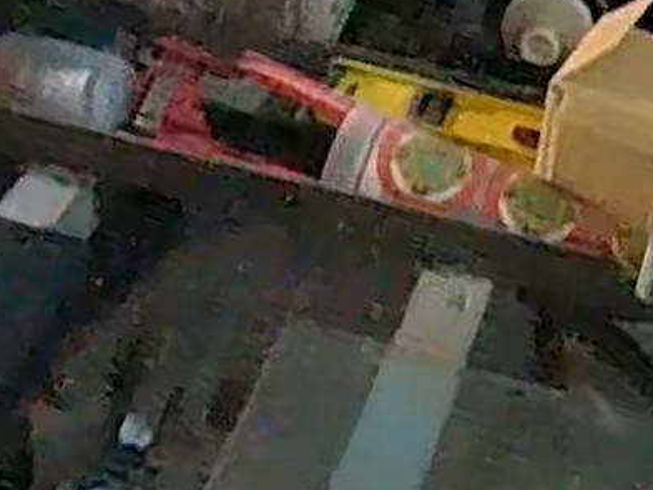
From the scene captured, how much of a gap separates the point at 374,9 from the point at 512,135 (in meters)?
0.141

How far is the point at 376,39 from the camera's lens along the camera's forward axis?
0.958 meters

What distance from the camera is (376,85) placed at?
960mm

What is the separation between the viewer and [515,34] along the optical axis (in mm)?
959

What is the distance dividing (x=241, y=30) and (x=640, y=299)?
1.196 feet

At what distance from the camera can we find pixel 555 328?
2.795 feet

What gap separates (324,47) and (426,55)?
0.256 ft

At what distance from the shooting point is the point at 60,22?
1.013 m

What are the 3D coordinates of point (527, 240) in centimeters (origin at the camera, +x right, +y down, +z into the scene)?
(13.7, -0.4, 85.6)

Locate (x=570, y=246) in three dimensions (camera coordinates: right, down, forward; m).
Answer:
(0.165, 0.001, 0.851)

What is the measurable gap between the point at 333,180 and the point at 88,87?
206 mm

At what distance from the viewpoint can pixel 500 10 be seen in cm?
95.3

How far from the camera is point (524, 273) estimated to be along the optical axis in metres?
0.857

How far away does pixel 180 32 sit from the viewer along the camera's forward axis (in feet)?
3.212

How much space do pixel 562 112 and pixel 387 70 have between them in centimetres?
17.5

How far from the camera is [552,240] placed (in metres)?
0.853

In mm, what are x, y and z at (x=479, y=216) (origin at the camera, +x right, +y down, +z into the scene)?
(105, -20, 861)
